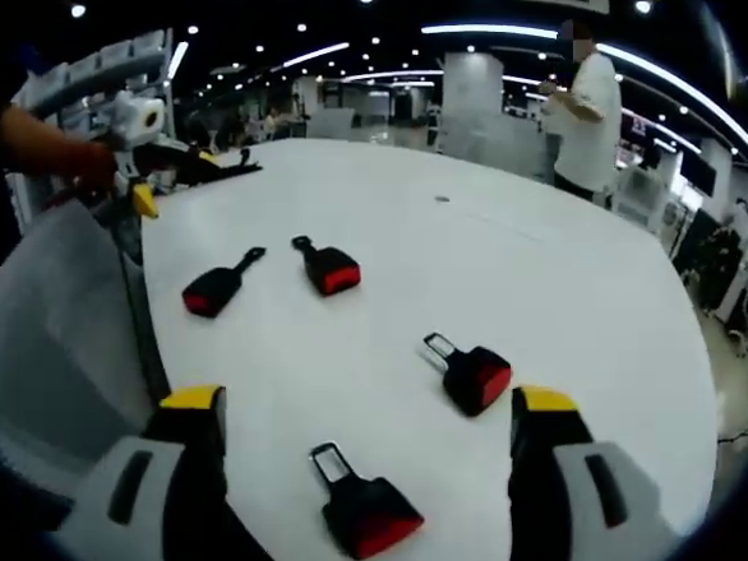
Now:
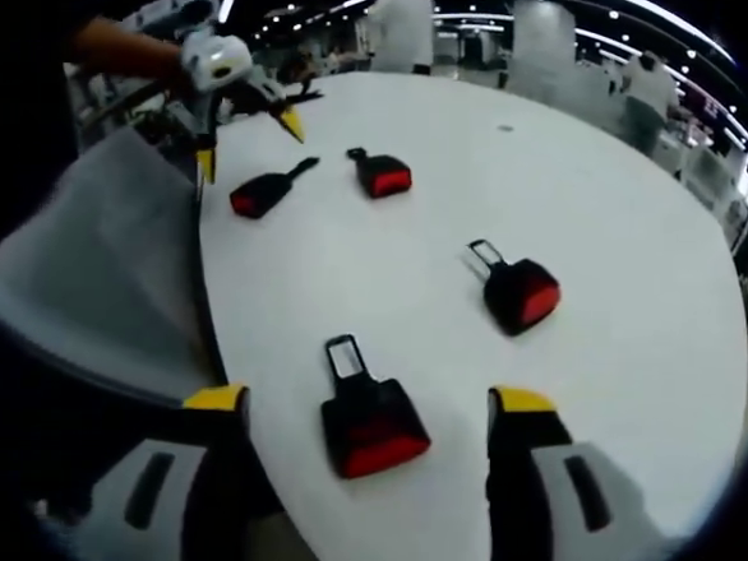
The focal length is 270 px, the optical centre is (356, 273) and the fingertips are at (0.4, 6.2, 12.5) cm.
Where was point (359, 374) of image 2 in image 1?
[347, 476]
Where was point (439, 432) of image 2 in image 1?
[428, 510]
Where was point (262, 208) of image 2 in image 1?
[215, 306]
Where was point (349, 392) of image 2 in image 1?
[341, 492]
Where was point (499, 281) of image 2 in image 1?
[456, 370]
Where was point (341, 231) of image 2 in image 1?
[298, 333]
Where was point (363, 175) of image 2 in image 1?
[312, 270]
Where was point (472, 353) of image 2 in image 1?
[441, 439]
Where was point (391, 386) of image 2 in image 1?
[380, 483]
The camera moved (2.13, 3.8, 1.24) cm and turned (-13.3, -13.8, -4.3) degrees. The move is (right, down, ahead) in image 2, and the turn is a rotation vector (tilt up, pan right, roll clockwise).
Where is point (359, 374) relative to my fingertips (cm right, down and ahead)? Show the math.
Same point in image 1: (347, 476)
Lens distortion: too large to triangulate
Depth: about 15.2 cm
Right of the camera: about 0.2 cm
Down from the camera: about 5.9 cm
Offset = (right, down, depth) - fingertips = (0.2, 5.9, 15.2) - (0.4, 6.2, 12.5) = (-0.2, -0.3, 2.7) cm
Between the fingers? no
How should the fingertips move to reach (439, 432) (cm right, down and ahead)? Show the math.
Same point in image 1: (428, 510)
Lens distortion: large, but it mostly cancels out here
Corrected for the turn = (428, 510) rotated by (13.3, 13.8, 4.3) degrees = (470, 436)
Shift in x = 470 - 439 = 31 px
Pixels from centre = 470 - 356 = 114 px
Depth = (focal length * move right - pixels from centre * move ahead) / shift = (270 * 2.13 - 114 * 1.24) / 31 = (575.1 - 141.36) / 31 = 433.74 / 31 = 14.0 cm
Right of the camera: about 5.2 cm
Down from the camera: about 9.8 cm
Offset = (right, down, depth) - fingertips = (5.2, 9.8, 14.0) - (0.4, 6.2, 12.5) = (4.8, 3.6, 1.5) cm
Between the fingers? no
